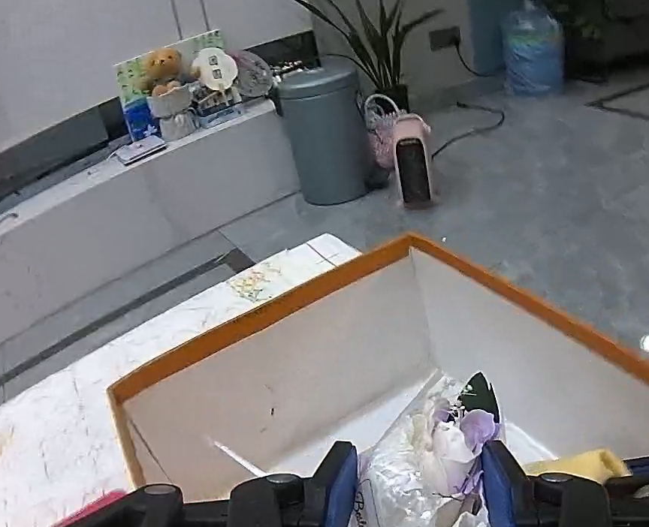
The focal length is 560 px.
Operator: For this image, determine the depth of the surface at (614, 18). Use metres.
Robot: Around 2.166 m
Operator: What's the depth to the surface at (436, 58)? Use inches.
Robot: Around 87.3 in
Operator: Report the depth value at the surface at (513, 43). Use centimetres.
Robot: Around 218.5 cm
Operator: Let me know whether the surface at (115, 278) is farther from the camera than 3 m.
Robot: No
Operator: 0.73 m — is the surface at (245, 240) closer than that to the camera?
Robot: No
